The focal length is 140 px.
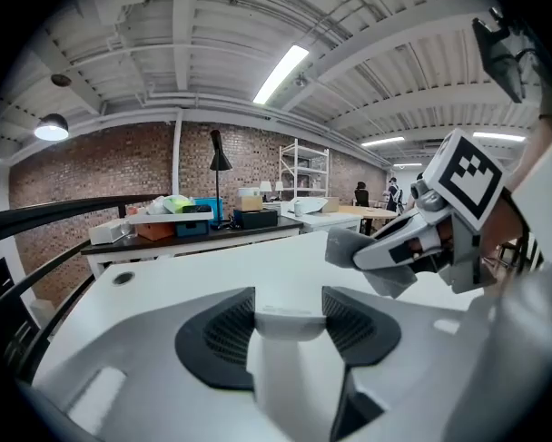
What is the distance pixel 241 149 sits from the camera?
255.0 centimetres

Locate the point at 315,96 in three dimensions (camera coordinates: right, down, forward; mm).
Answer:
(749, -2476, 2095)

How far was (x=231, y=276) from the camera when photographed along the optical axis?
0.278m

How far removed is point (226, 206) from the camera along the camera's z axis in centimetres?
264.6

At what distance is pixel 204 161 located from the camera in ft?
7.553

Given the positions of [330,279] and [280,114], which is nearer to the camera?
[330,279]

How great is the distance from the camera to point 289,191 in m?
3.150

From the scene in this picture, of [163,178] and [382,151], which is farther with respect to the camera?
[382,151]

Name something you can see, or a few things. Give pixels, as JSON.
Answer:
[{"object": "remote", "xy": [290, 326]}]

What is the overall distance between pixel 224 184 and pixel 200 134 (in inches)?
42.35

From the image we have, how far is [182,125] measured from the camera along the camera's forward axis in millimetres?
1969

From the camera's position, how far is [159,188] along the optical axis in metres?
2.031

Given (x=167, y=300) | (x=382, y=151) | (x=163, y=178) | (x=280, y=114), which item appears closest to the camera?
(x=167, y=300)

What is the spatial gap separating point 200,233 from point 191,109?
9.279ft

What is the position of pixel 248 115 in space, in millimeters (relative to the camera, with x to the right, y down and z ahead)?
(-597, -2185, 2422)

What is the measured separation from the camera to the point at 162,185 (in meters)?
2.054

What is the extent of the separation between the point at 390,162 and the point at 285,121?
499.4cm

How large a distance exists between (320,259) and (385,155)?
634.2 cm
